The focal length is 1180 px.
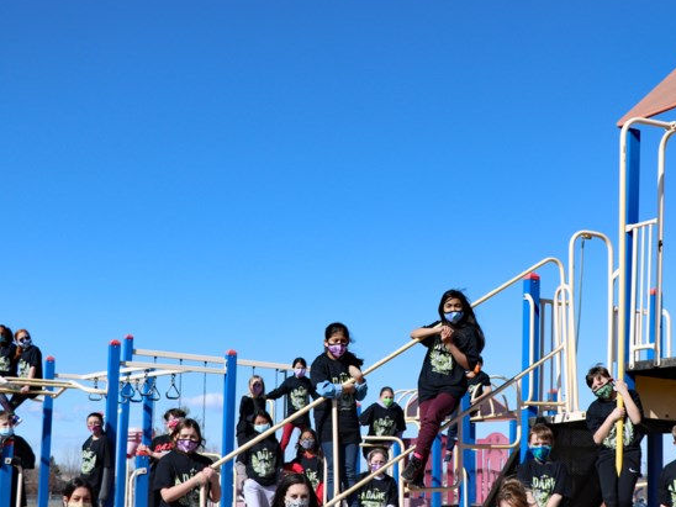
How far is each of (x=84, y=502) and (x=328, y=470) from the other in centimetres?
430

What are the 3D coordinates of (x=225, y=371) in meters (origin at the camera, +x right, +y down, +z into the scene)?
(-1.47, 1.55, 15.50)

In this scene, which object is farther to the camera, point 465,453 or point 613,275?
point 465,453

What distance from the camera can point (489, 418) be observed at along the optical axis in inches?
495

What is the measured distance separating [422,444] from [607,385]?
181cm

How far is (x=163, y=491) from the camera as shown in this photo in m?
8.80

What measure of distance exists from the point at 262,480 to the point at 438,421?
3.25 m

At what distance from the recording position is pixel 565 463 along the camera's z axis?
33.4 ft

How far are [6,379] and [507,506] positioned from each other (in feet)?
24.2

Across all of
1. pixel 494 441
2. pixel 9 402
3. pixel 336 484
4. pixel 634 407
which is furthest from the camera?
pixel 494 441

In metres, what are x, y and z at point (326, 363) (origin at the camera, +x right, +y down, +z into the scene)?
(-0.11, 1.05, 11.27)

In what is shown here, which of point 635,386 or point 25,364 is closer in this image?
point 635,386

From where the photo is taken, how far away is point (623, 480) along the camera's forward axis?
9121mm

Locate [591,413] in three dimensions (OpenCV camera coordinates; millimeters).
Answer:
(2084, 1320, 9545)

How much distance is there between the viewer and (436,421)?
401 inches

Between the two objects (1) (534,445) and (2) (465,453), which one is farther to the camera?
(2) (465,453)

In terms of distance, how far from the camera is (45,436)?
13869mm

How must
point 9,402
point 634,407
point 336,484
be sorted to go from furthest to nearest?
point 9,402 > point 336,484 > point 634,407

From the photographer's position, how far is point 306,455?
12.8m

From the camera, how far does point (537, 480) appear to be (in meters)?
9.44

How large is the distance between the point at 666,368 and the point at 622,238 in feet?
3.77

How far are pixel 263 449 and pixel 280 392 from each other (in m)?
0.65

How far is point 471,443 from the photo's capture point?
1325 cm
